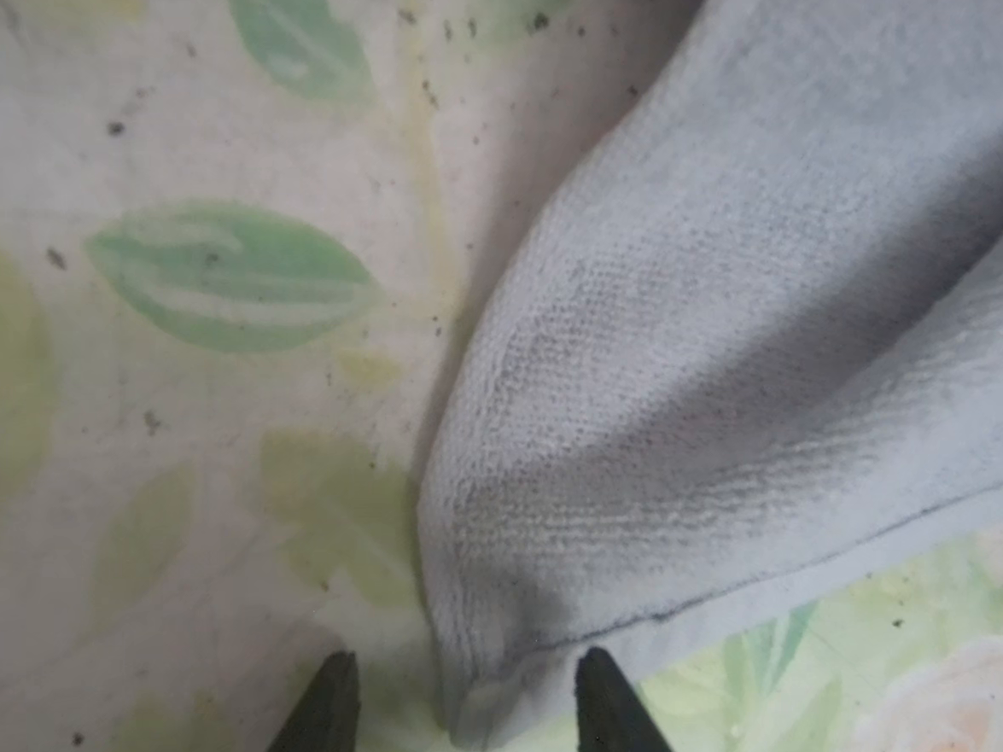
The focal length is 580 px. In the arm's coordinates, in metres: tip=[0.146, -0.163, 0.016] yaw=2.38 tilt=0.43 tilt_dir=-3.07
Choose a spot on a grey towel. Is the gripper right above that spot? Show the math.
Grey towel: pixel (920, 270)
Where the gripper would land: (454, 667)
Gap right in the picture ≈ 0.083 m
Gap up in the picture ≈ 0.064 m
Picture right, in the arm's axes = (cos(yaw), sin(yaw)) = (cos(2.38), sin(2.38)) = (-0.724, 0.690)
Picture up, in the arm's axes = (-sin(yaw), cos(yaw)) = (-0.690, -0.724)
Move = gap right * picture right + gap up * picture up = 0.083 * (-0.724, 0.690) + 0.064 * (-0.690, -0.724) = (-0.104, 0.011) m
New position = tip + move = (0.146, -0.163) + (-0.104, 0.011) = (0.042, -0.152) m
Distance to move = sqrt((-0.104)^2 + 0.011^2) = 0.105 m
Lined up (within 0.02 m)? 0.105 >= 0.02, so no
